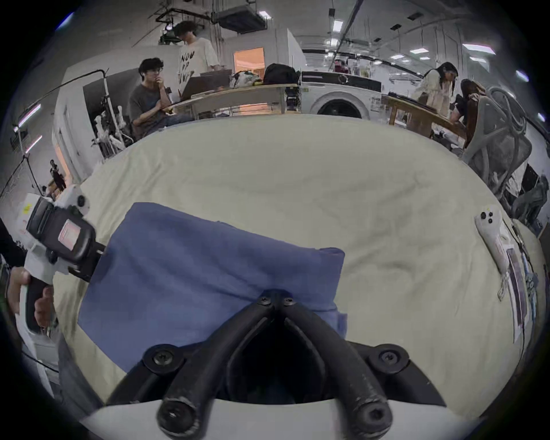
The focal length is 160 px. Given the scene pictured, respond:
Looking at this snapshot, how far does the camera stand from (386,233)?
0.154 metres

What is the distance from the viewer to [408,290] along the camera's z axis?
105 millimetres

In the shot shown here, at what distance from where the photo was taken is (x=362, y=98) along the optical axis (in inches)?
32.06

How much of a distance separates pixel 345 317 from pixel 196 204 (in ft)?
0.713

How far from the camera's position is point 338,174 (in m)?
0.241

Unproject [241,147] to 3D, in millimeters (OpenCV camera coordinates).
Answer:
(-78, -171, 353)

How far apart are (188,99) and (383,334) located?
4.670 ft

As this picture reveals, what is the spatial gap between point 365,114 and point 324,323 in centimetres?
132.1

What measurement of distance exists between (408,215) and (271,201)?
0.186m

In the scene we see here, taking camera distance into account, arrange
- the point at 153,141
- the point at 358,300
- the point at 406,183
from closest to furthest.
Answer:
1. the point at 358,300
2. the point at 406,183
3. the point at 153,141

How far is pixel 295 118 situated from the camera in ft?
1.999

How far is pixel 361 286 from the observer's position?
0.383 feet

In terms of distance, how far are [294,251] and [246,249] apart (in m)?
0.036

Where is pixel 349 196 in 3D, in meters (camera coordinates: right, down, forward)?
(0.101, -0.032, 0.203)

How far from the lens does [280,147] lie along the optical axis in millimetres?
335

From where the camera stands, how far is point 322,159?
28.1 cm

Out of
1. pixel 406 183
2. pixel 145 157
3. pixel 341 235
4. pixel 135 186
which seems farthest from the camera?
pixel 145 157

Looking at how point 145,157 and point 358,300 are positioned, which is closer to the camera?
point 358,300

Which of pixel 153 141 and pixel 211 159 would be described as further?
pixel 153 141

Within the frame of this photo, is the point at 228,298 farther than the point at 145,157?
No

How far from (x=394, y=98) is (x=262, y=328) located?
137.4cm

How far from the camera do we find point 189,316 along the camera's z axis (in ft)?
0.337

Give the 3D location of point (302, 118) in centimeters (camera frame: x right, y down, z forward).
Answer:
(11.9, -44.7, 62.0)
